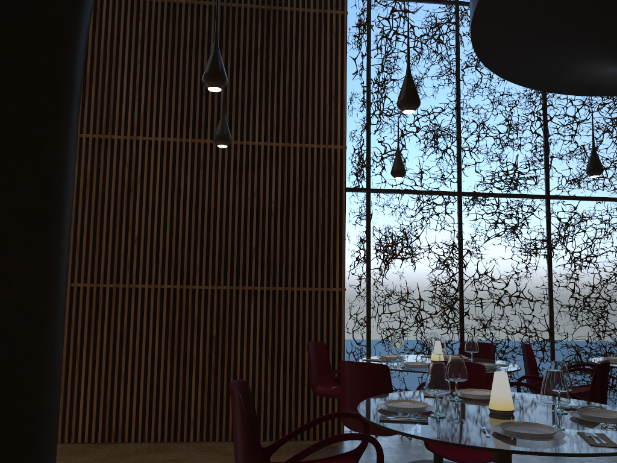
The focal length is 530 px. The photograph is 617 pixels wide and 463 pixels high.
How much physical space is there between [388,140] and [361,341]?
291 centimetres

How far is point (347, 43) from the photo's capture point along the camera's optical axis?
7.87 metres

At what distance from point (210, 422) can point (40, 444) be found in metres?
5.55

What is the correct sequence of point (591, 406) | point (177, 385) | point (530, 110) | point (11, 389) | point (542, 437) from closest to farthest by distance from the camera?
point (11, 389)
point (542, 437)
point (591, 406)
point (177, 385)
point (530, 110)

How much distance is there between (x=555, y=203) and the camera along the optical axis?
7.95 metres

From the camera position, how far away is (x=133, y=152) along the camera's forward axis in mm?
6913

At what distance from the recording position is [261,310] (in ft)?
22.7

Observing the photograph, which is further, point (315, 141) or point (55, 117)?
point (315, 141)

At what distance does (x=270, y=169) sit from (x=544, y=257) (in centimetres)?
404

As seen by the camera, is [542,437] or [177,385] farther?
[177,385]

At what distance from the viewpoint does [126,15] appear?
7144 millimetres

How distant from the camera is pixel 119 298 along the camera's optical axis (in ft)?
22.0

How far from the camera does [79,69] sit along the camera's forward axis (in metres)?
1.56

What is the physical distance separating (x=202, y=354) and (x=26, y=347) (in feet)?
18.2

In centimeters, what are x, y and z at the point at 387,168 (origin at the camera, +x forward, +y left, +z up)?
(774, -114, 112)

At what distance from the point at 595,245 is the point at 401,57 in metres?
4.00

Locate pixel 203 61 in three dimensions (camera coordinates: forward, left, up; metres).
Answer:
(7.19, 1.41, 2.48)

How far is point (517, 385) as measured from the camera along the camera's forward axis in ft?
16.1

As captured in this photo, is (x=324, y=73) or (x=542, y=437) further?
(x=324, y=73)

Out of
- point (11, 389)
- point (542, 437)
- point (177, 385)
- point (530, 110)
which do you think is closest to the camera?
point (11, 389)

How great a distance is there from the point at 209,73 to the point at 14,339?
2.96 meters

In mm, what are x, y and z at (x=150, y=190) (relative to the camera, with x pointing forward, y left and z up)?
(6884, 2038, 717)

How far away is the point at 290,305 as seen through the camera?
6973 millimetres
